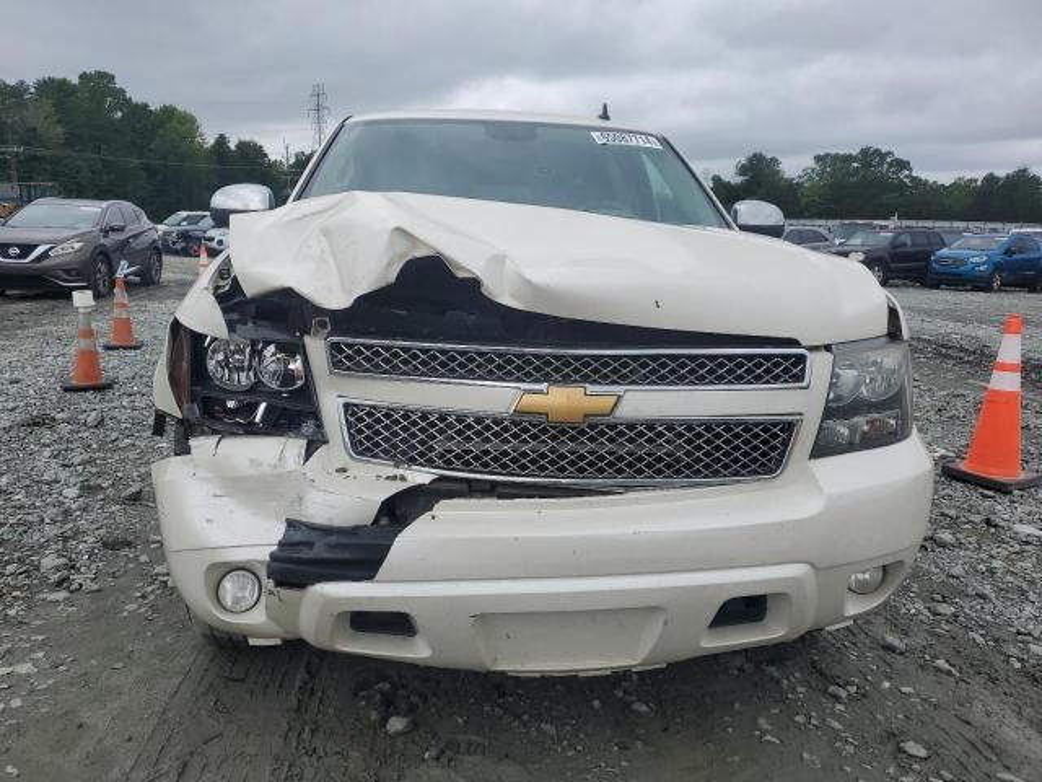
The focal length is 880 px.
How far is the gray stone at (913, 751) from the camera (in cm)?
237.8
